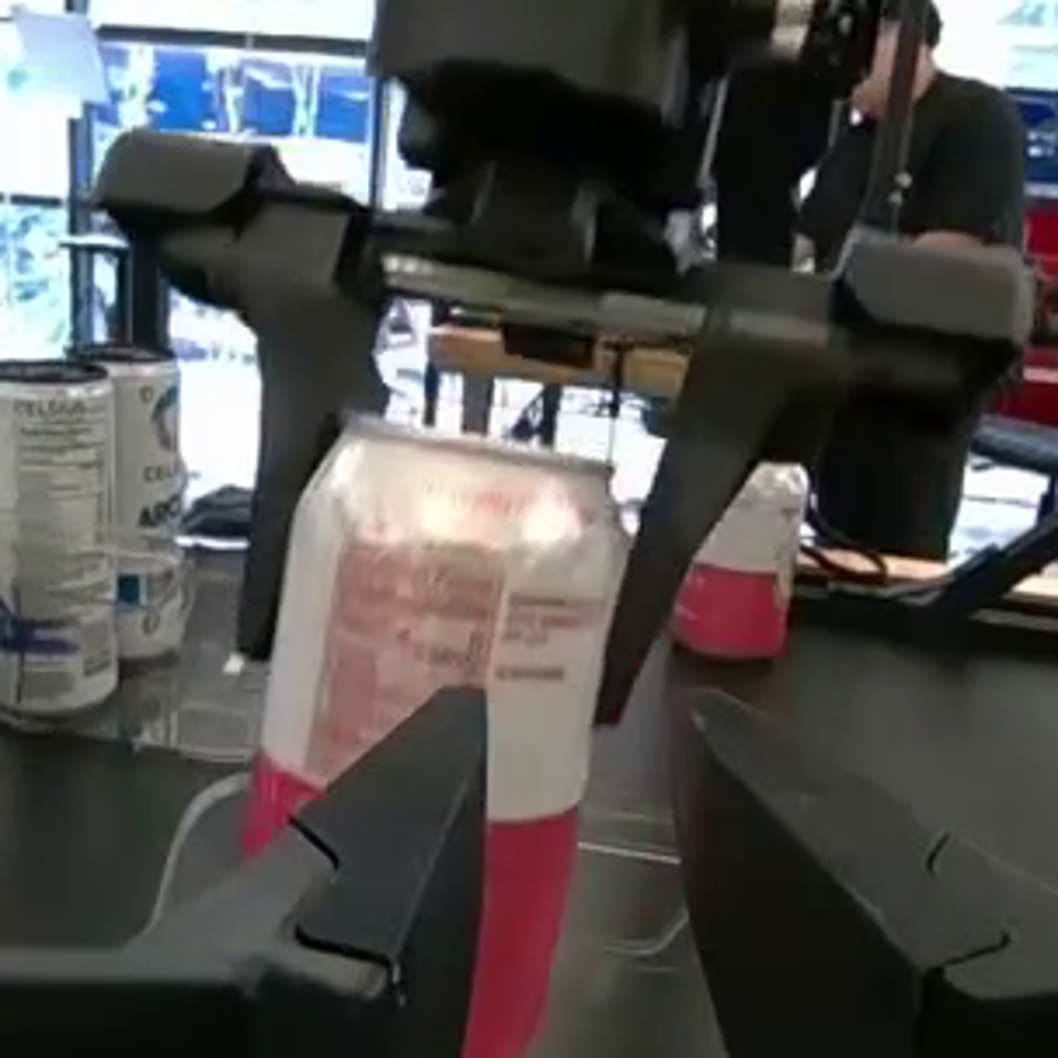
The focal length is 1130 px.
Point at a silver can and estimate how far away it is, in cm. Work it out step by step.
Position in the image: (43, 398)
Endpoints: (44, 362), (50, 717)
Apparent span = sqrt((50 - 44)^2 + (717 - 362)^2) = 355 px
Physical span: about 16.7 cm
Distance from the camera = focal length * physical span / apparent span = 1130 * 16.7 / 355 = 53.2 cm
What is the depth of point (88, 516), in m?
0.509
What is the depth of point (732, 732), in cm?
9.2
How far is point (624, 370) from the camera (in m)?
0.244
